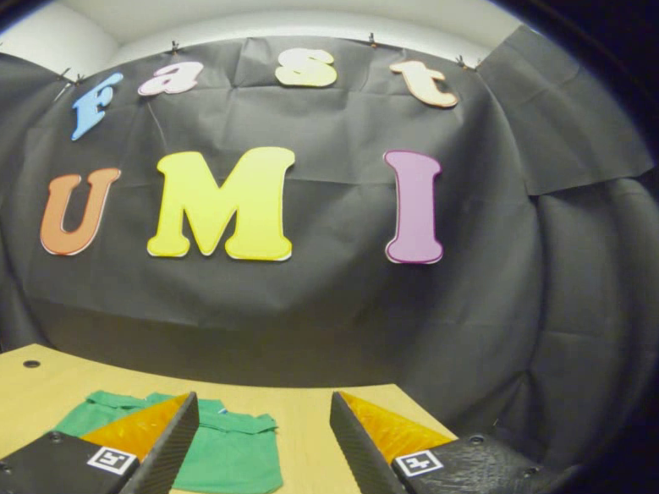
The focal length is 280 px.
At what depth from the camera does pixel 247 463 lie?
0.264 m

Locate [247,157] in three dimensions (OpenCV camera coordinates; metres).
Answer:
(-0.190, -0.257, 0.622)

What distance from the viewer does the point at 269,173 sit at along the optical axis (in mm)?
618

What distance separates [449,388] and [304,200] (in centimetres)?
67.8

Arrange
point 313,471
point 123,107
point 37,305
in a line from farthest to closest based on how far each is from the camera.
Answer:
point 123,107, point 37,305, point 313,471

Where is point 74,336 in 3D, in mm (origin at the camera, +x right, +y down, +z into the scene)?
(-690, 264, 457)

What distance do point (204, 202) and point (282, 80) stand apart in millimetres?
532

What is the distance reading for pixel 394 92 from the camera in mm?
757

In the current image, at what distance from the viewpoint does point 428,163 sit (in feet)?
2.174

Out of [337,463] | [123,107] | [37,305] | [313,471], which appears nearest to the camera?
[313,471]

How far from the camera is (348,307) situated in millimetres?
598

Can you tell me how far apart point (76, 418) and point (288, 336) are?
50.2cm

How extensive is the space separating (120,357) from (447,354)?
86.6cm

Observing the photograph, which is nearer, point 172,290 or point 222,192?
point 172,290

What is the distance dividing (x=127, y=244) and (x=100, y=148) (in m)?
0.419

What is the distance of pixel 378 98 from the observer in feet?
2.433

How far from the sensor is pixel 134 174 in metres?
0.578

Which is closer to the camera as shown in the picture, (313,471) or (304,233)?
(313,471)

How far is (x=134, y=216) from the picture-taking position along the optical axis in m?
0.553

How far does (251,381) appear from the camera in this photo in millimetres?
572

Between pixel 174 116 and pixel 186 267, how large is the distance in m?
0.533

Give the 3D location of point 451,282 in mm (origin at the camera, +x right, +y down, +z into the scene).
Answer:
(315, 89, 640)

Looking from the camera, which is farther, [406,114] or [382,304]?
[406,114]
